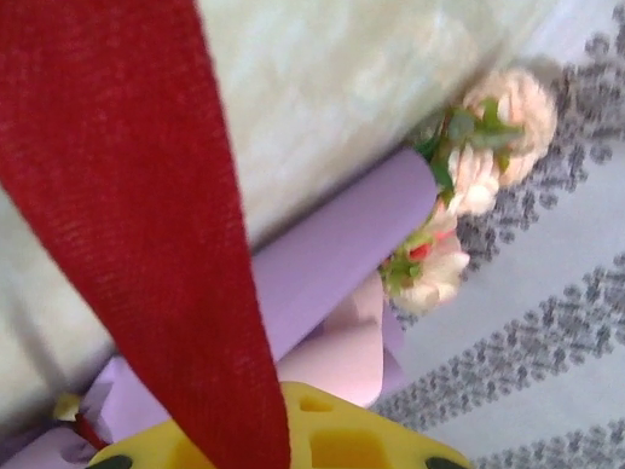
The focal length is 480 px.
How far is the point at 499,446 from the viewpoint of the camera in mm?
653

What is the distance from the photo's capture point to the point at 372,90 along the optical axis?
8.37 inches

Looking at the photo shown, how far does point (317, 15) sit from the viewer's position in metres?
0.138

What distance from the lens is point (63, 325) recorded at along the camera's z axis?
16.2 cm

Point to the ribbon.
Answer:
(102, 180)

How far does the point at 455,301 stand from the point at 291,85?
0.468 metres

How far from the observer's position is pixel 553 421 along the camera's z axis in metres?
0.562

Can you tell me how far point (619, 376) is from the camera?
0.474 meters

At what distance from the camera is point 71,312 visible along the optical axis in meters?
0.161

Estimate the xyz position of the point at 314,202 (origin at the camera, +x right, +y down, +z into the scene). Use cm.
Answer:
(0.1, -1.9, 27.7)

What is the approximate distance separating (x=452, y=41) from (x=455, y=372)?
496 mm

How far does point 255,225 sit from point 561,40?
28.0cm

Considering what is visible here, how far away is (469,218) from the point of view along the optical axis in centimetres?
49.6

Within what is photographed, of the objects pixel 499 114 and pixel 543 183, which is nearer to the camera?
pixel 499 114

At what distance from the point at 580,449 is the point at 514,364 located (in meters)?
0.117

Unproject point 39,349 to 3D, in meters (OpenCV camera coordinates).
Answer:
(-0.098, 0.041, 0.162)

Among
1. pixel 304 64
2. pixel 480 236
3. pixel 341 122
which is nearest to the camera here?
pixel 304 64

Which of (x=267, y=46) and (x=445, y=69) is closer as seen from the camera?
(x=267, y=46)
